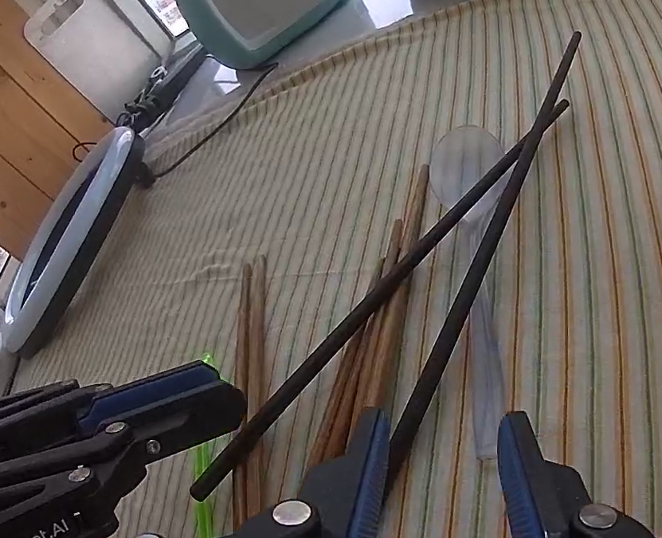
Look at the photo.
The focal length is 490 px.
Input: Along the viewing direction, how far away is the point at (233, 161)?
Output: Maybe 36.6 cm.
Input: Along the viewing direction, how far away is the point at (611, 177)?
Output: Maybe 17.7 cm.
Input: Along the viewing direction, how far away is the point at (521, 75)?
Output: Maybe 24.4 cm.
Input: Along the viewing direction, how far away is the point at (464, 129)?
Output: Maybe 23.5 cm.
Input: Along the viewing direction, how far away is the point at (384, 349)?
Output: Maybe 19.0 cm.
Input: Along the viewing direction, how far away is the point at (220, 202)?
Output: Maybe 33.9 cm.
